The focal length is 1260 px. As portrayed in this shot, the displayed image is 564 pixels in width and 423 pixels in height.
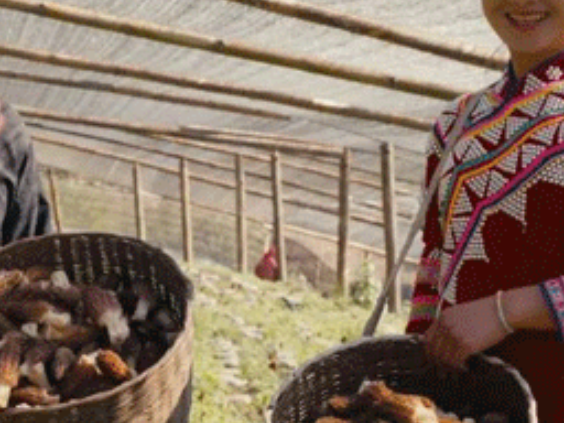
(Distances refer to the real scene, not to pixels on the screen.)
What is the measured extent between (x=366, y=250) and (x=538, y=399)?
52.8 feet

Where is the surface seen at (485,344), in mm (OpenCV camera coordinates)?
(358, 235, 2250)

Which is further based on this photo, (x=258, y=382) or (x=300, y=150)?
(x=300, y=150)

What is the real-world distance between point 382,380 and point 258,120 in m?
10.4

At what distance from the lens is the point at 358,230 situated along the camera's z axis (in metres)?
20.2

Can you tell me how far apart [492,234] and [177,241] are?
73.7 ft

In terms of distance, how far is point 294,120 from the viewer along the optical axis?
37.0 feet

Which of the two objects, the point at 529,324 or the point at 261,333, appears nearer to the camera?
the point at 529,324

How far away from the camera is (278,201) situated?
14.5m

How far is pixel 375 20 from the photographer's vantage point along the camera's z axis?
20.8 ft

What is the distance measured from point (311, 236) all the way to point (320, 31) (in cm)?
1387

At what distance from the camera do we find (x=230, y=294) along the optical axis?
12.6m

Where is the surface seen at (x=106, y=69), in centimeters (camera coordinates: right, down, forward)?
(-127, -103, 910)

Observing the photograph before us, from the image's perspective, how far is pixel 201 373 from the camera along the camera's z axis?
7590 millimetres

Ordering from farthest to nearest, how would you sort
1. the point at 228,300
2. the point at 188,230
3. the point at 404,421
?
the point at 188,230
the point at 228,300
the point at 404,421

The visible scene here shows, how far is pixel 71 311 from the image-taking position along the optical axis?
2394 millimetres

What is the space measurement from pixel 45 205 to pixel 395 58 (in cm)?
510

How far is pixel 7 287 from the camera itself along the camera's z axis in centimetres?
237

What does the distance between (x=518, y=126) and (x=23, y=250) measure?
0.99m

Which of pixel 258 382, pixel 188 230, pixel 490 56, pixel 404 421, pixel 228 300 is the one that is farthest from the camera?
pixel 188 230

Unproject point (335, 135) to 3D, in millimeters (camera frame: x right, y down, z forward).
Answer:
(526, -746, 12439)

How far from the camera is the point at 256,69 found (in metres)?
9.13

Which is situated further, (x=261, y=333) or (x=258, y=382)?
(x=261, y=333)
